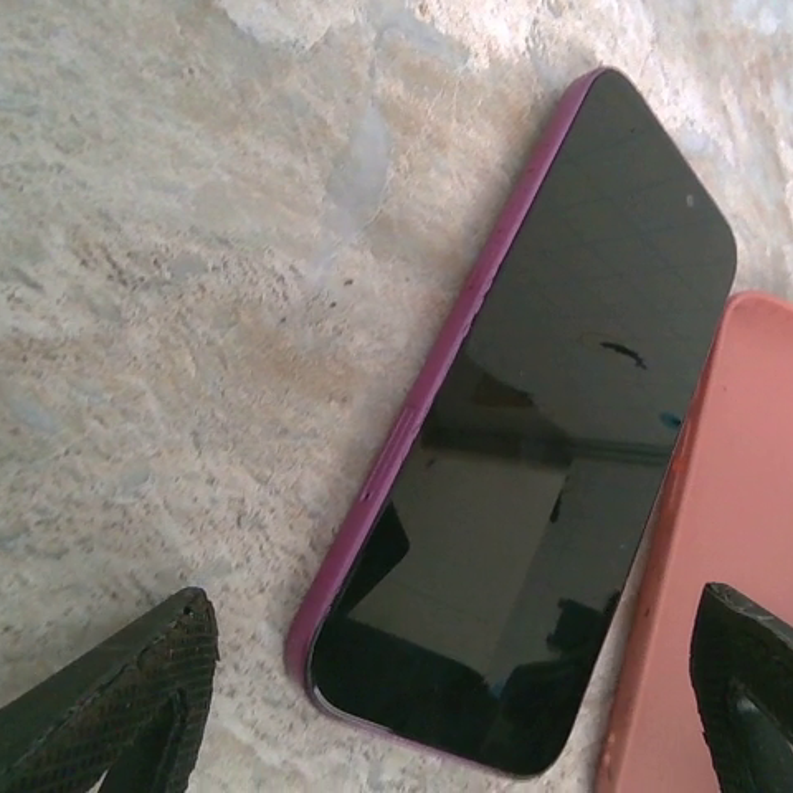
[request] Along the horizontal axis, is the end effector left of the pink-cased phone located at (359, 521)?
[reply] No.
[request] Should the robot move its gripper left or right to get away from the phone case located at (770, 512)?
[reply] Left.
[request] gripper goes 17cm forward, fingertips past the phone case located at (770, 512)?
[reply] Yes.
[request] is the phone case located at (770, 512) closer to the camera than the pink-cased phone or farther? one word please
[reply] Farther.
